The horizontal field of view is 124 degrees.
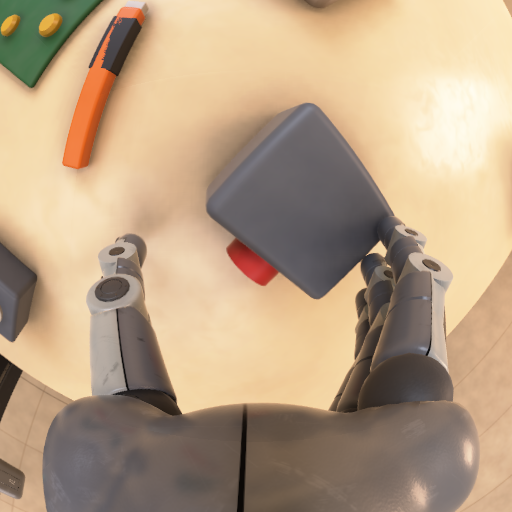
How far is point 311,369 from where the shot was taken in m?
0.310

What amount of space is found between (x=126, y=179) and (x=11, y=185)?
0.130 meters

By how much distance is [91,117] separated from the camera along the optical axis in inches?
4.58

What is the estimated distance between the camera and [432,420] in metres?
0.025

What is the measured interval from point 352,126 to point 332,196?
9.3 centimetres

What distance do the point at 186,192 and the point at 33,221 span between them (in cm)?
15.5

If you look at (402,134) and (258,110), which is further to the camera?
(402,134)

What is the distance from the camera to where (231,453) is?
0.074 ft

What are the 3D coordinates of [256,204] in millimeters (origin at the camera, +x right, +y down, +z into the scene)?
(0, -28, 126)

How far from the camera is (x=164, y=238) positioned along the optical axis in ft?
0.608

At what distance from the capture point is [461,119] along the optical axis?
17.8cm

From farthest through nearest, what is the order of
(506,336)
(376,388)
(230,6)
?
(506,336) > (230,6) > (376,388)

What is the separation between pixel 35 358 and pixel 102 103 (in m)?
0.351

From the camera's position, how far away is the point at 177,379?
26.9 centimetres

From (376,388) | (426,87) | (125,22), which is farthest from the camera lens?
(426,87)

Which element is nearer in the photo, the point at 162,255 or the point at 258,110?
the point at 258,110

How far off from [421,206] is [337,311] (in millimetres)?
159

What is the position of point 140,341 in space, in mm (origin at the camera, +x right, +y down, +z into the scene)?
(-42, 31, 76)

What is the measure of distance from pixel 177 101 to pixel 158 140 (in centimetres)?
3.2

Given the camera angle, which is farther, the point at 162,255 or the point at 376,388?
the point at 162,255

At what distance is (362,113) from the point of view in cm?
16.6

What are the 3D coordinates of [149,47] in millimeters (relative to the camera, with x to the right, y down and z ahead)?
(-79, -154, 114)

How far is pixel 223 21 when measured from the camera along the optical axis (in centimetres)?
11.4
